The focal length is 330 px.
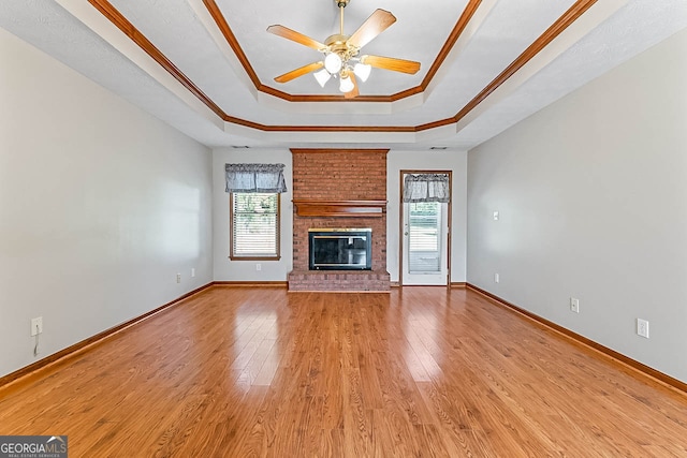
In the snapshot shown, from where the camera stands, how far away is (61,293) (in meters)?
2.70

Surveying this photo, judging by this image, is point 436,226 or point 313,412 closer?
point 313,412

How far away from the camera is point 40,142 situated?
98.3 inches

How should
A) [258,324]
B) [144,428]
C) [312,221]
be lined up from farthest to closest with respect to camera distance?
1. [312,221]
2. [258,324]
3. [144,428]

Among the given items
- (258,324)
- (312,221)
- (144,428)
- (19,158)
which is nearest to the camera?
(144,428)

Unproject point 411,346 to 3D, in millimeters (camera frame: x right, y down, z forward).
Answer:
(608, 1053, 2980)

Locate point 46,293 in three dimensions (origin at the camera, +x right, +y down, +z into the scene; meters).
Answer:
(-2.28, 0.49, 2.56)

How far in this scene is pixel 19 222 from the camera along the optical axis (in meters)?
2.35

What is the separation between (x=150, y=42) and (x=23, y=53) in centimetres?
81

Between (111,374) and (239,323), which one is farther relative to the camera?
(239,323)

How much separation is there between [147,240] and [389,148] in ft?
12.6

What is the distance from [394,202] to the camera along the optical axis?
589 cm

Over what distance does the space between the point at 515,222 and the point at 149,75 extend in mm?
4278

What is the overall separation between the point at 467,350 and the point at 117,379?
8.97ft

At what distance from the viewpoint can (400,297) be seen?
5051 mm

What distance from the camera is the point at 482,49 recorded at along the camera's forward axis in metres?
2.75

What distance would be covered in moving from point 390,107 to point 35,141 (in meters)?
3.68

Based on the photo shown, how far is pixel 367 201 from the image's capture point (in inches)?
225

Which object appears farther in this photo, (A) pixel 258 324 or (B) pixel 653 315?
(A) pixel 258 324

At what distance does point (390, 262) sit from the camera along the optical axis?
5891 millimetres

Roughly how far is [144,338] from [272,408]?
6.27ft

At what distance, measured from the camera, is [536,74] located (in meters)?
2.83

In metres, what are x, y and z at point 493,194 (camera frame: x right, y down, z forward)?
(2.20, -0.50, 4.91)
